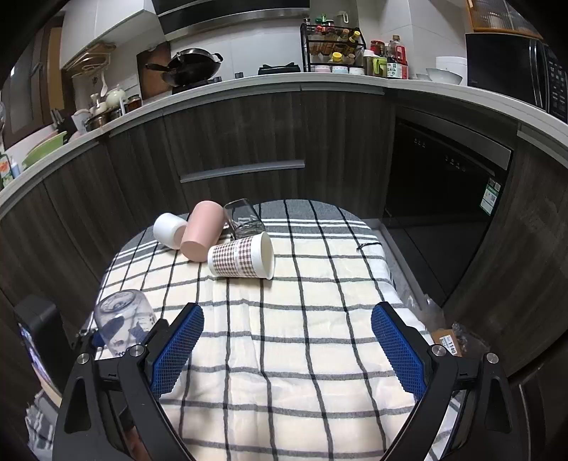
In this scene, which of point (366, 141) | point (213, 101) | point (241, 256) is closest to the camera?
point (241, 256)

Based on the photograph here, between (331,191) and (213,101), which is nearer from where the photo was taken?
(213,101)

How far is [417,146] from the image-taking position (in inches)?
25.39

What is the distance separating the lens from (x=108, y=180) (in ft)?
2.612

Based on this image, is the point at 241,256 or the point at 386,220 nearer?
the point at 241,256

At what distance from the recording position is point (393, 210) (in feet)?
3.096

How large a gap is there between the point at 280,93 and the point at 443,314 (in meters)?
1.003

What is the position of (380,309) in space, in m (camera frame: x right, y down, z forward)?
(0.047, 0.033, 0.101)

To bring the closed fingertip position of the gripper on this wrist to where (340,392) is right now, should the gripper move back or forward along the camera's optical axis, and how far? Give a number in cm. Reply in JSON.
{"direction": "forward", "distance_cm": 7.3}

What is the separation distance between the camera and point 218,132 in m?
0.806

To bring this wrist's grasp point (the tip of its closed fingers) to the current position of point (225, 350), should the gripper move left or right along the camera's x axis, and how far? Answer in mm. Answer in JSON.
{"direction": "left", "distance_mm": 82}

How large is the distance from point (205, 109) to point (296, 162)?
1.525 ft

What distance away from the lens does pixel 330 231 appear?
42.9 centimetres

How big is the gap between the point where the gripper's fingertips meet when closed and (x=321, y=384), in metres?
0.155

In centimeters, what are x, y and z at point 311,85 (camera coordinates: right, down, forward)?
(9.4, -62.4, 70.0)

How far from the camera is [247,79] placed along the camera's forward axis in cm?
65.5

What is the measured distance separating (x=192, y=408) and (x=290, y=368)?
0.435 ft

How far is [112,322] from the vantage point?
14.6 cm

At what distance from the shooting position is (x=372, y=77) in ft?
2.133

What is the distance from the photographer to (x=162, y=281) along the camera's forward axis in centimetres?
35.2

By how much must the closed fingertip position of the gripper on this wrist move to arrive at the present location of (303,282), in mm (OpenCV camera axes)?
(23, 24, 207)

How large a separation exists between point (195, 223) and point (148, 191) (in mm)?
814

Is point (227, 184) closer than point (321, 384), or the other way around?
point (321, 384)

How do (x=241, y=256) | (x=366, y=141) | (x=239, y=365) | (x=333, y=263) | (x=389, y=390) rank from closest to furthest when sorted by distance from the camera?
(x=389, y=390), (x=239, y=365), (x=241, y=256), (x=333, y=263), (x=366, y=141)

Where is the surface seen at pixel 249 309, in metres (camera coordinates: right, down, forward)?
(-0.056, 0.094, 0.305)

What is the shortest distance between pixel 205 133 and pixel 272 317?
83.2cm

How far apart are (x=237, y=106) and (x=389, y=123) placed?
0.655 metres
